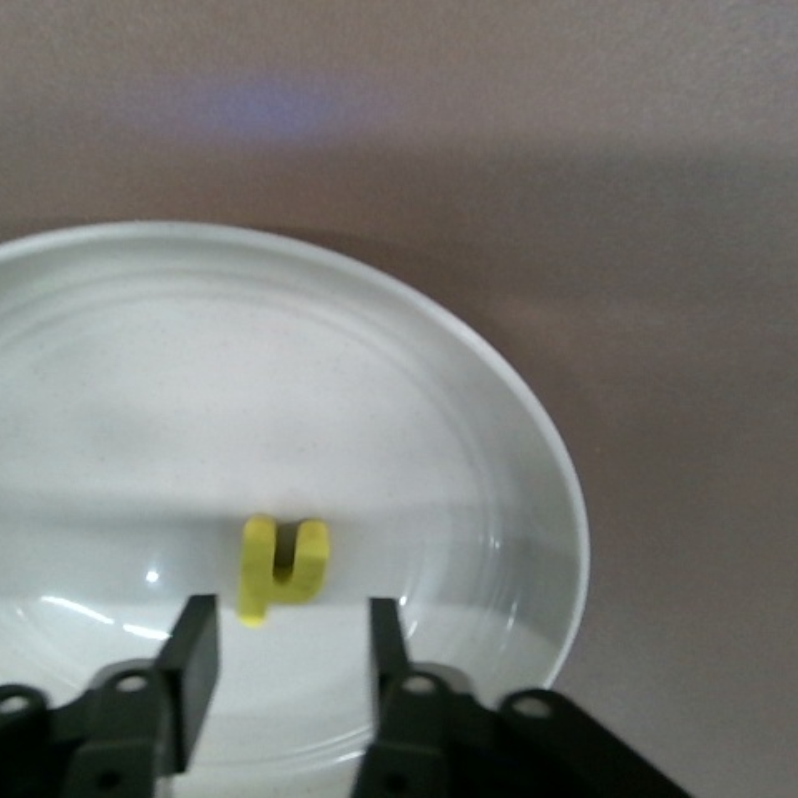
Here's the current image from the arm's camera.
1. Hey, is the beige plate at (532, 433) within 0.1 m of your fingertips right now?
yes
